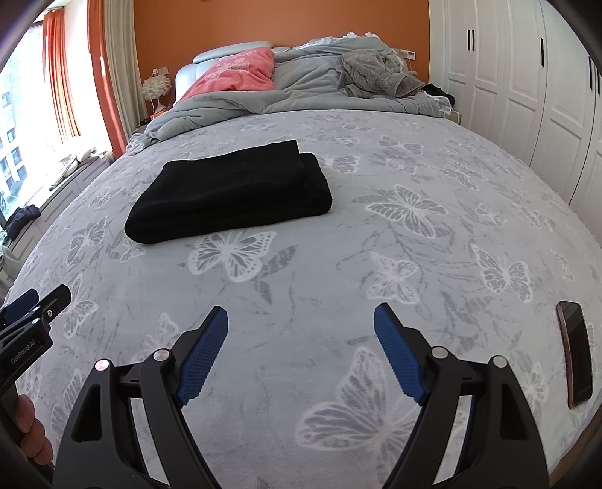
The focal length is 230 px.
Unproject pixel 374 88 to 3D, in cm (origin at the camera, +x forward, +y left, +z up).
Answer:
(98.5, -39.7, 82.7)

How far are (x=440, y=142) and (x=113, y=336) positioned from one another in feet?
3.016

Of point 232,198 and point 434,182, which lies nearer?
point 232,198

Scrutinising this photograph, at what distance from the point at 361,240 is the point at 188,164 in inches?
13.60

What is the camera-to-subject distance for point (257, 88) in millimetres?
952

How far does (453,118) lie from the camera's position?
1481 millimetres

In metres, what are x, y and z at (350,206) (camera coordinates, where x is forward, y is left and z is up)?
(0.336, -0.075, 0.056)

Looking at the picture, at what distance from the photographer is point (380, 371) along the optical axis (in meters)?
0.164

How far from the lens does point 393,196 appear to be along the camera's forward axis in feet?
1.166

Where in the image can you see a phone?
[575,355]

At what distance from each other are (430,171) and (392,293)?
357mm

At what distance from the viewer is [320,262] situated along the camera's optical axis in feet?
0.846

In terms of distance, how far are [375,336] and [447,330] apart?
7.6 cm

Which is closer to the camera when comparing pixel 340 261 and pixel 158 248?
pixel 340 261

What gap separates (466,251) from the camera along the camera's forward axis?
255mm

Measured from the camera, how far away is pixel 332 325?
0.200 metres

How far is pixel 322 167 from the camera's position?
441 millimetres

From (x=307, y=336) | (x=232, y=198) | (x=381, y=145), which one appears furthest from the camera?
(x=381, y=145)
